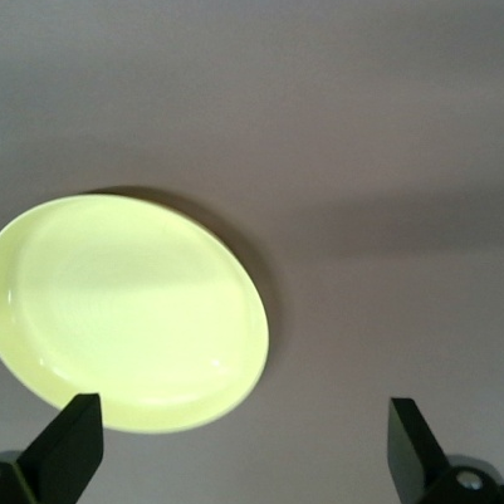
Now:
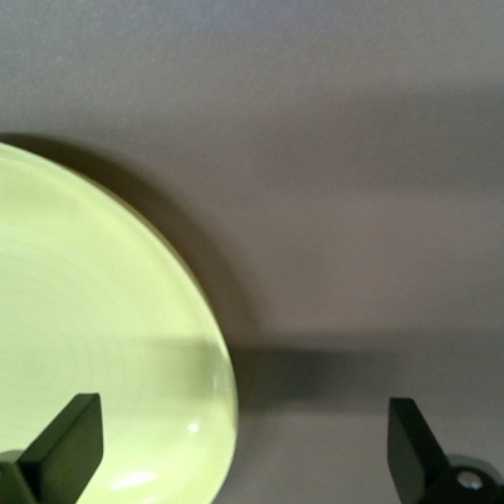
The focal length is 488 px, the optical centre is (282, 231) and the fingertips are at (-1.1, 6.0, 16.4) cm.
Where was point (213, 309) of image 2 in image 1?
[249, 277]
